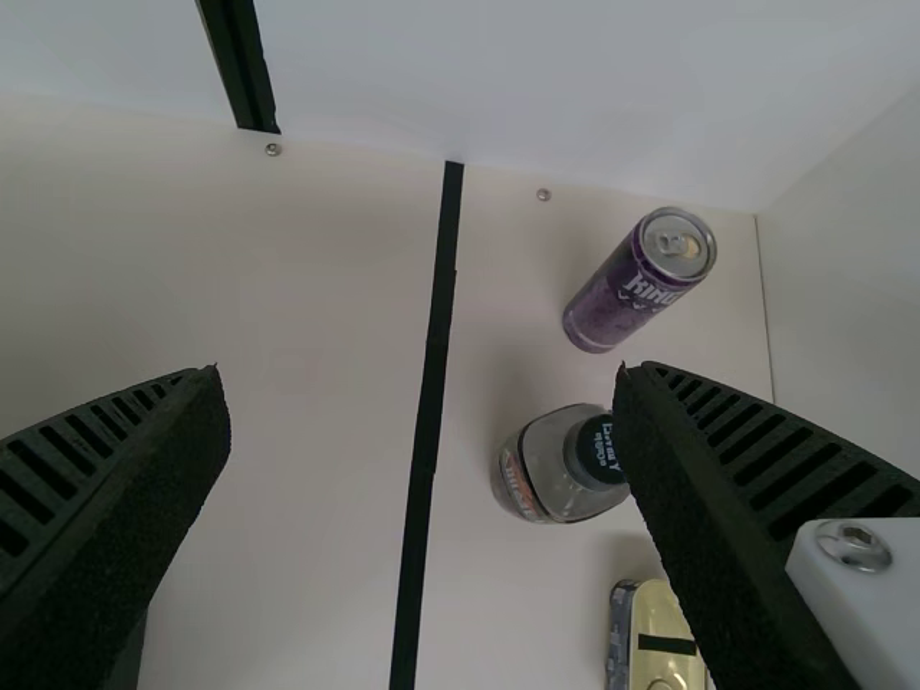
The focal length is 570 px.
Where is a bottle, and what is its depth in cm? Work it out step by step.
Pixel: (559, 467)
Edge pixels: (543, 416), (569, 523)
Span in the image = sqrt((569 - 543)^2 + (523 - 416)^2) = 110 px
True span ≈ 6.5 cm
Depth = focal length * true span / span in the image = 570 * 6.5 / 110 = 33.7 cm
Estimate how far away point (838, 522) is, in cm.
6.2
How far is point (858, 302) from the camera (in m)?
0.439
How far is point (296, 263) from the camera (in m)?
0.483
